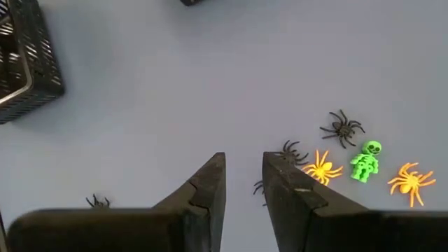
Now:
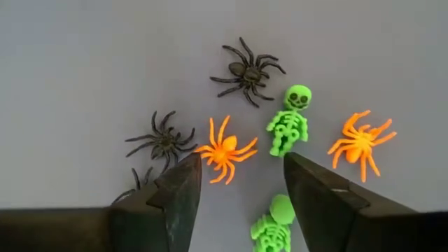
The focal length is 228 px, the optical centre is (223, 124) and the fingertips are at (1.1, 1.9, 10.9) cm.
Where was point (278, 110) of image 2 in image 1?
[358, 152]
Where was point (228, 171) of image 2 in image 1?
[324, 181]
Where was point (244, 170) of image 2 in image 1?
[334, 183]
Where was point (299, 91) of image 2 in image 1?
[375, 144]
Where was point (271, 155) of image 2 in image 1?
[352, 178]
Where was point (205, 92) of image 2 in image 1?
[315, 134]
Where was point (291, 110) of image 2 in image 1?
[369, 154]
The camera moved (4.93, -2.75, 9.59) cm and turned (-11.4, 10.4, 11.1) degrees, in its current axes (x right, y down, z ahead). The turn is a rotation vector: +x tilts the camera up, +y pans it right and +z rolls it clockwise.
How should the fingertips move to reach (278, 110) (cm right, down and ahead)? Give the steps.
Match in image 1: (358, 152)
Lens distortion: small
Corrected for the turn = (358, 152) rotated by (11.4, -10.4, -11.1) degrees = (306, 86)
Parallax in x = 306 - 278 = 28 px
Pixels from centre = 306 - 223 = 83 px
Depth = (focal length * move right - pixels from centre * move ahead) / parallax = (228 * 4.93 - 83 * 9.59) / 28 = (1124.04 - 795.97) / 28 = 328.07 / 28 = 11.7 cm
Right of the camera = (x - centre x) * depth / focal length = (278 - 223) * 11.7 / 228 = 2.8 cm
Down from the camera = (y - centre y) * depth / focal length = (110 - 124) * 11.7 / 228 = -0.7 cm
Offset = (right, down, depth) - fingertips = (2.8, -0.7, 11.7) - (1.1, 1.9, 10.9) = (1.7, -2.6, 0.8) cm
Between the fingers? no
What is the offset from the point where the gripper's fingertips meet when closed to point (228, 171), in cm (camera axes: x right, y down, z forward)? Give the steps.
Match in image 1: (324, 181)
Lens distortion: small
Corrected for the turn = (324, 181) rotated by (11.4, -10.4, -11.1) degrees = (280, 118)
Parallax in y = 118 - 171 = -53 px
Pixels from centre = 118 - 124 = -6 px
Depth = (focal length * move down - pixels from centre * move ahead) / parallax = (228 * (-2.75) - (-6) * 9.59) / (-53) = (-627 - (-57.54)) / (-53) = -569.46 / (-53) = 10.7 cm
Right of the camera = (x - centre x) * depth / focal length = (228 - 223) * 10.7 / 228 = 0.2 cm
Down from the camera = (y - centre y) * depth / focal length = (171 - 124) * 10.7 / 228 = 2.2 cm
Offset = (right, down, depth) - fingertips = (0.2, 2.2, 10.7) - (1.1, 1.9, 10.9) = (-0.9, 0.3, -0.2) cm
Between the fingers? yes
